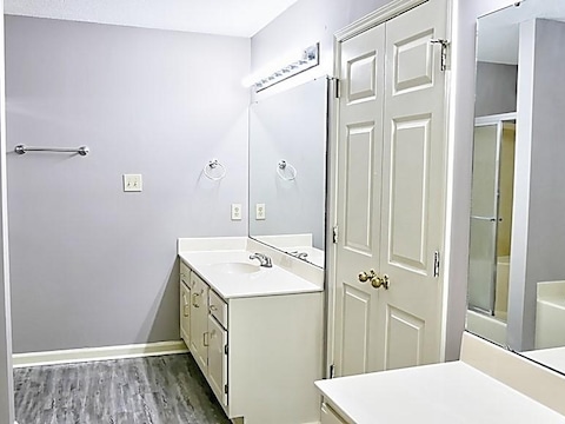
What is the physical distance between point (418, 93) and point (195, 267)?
1991 mm

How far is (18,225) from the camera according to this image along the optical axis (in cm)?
392

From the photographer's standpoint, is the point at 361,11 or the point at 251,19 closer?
the point at 361,11

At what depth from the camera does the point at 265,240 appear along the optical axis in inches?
157

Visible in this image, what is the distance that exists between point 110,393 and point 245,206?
164 centimetres

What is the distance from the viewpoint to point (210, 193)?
4.31 m

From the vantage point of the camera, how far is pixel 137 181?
13.6 ft

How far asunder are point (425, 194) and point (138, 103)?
2.62 meters

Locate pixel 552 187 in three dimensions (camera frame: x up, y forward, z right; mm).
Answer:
(67, 1571, 755)

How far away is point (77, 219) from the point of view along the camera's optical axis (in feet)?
13.3

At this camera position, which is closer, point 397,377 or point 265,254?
point 397,377

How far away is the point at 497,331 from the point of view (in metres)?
1.77

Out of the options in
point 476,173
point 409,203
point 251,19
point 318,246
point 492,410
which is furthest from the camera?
point 251,19

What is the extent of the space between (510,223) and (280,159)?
2.13m

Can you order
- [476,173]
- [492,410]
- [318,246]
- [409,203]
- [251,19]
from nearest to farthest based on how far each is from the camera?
[492,410]
[476,173]
[409,203]
[318,246]
[251,19]

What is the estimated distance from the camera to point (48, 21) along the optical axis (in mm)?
3877

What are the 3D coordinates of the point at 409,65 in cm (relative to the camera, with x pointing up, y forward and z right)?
(57, 221, 49)

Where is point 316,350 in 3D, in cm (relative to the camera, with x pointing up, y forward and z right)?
(-71, 294, 17)

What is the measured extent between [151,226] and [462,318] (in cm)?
274

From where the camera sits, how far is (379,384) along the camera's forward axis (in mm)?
1667

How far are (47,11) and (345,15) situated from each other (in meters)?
2.04

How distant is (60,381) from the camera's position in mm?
3752
